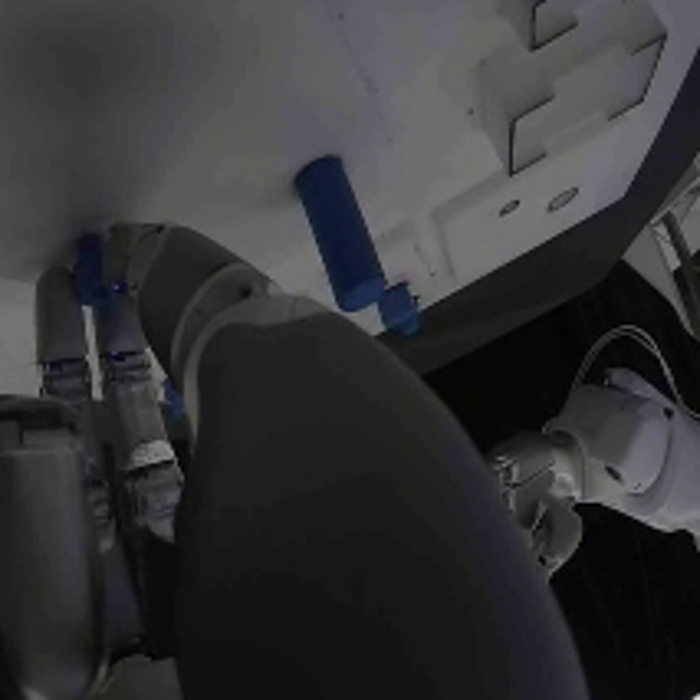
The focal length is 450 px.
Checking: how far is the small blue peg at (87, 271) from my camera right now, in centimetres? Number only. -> 10.7
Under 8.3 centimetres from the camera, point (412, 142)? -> No.
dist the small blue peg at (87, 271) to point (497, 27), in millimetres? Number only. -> 143
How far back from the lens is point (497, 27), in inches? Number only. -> 5.3
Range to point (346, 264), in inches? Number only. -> 5.1
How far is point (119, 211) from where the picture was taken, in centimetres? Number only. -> 10.9
